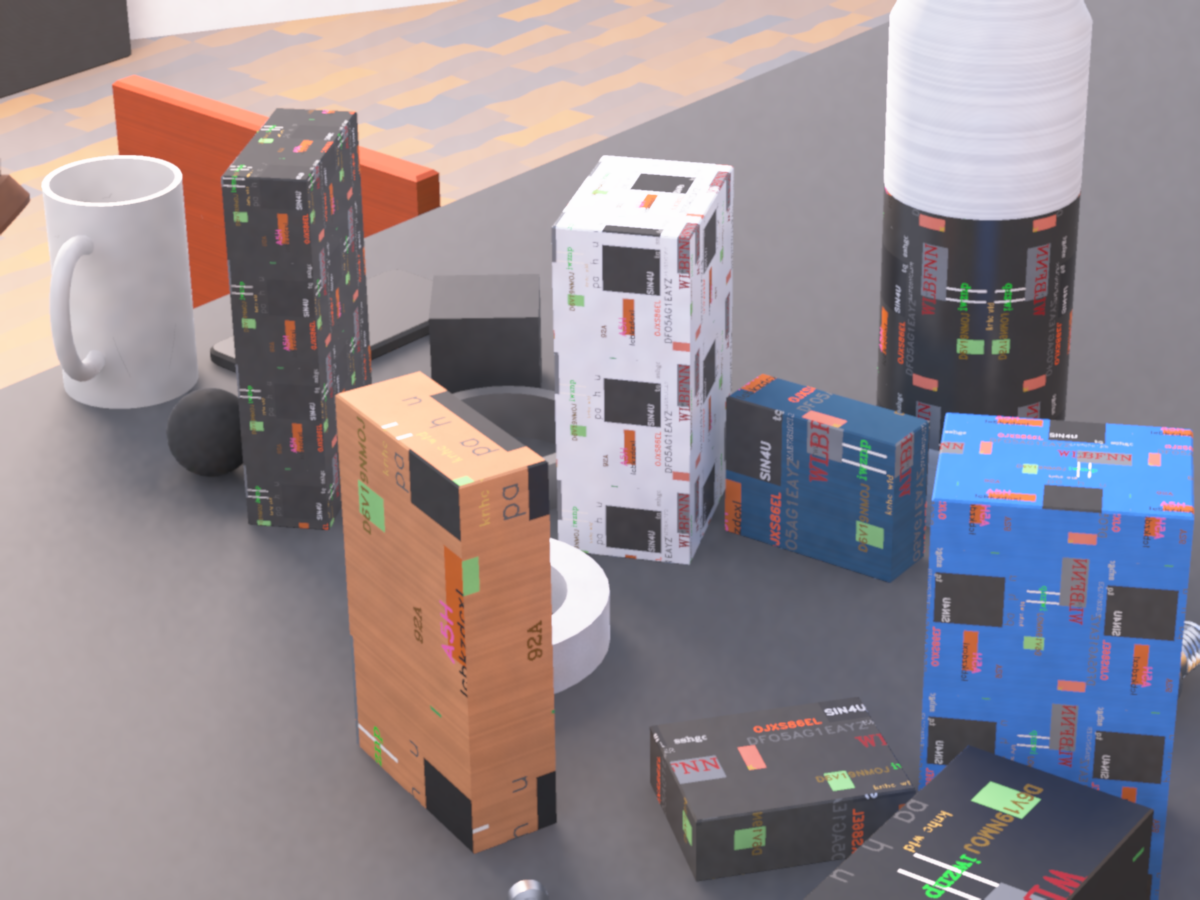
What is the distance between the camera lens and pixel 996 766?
0.976 meters

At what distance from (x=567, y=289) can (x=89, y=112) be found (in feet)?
10.177

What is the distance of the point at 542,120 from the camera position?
413.1 cm

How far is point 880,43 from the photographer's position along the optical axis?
191.7 centimetres

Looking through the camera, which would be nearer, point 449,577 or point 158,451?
point 449,577

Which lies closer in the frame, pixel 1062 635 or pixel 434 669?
pixel 1062 635

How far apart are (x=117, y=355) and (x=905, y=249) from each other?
1.357 ft

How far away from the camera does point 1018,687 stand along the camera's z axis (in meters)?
0.993

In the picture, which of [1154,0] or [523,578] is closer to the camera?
[523,578]

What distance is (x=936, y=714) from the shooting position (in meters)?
1.004

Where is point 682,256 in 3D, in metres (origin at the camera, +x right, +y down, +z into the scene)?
(0.035, -0.083, 1.191)

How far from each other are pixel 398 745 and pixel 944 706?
0.734 ft

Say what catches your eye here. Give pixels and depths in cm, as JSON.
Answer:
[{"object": "box", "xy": [826, 476], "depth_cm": 123.9}]

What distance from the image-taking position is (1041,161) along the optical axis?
3.959 ft

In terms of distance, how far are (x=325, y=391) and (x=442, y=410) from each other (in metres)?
0.236

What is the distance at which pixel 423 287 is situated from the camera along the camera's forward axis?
5.008 ft

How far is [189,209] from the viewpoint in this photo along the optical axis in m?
2.875

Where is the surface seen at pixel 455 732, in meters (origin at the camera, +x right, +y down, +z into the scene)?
(-0.054, 0.106, 1.043)
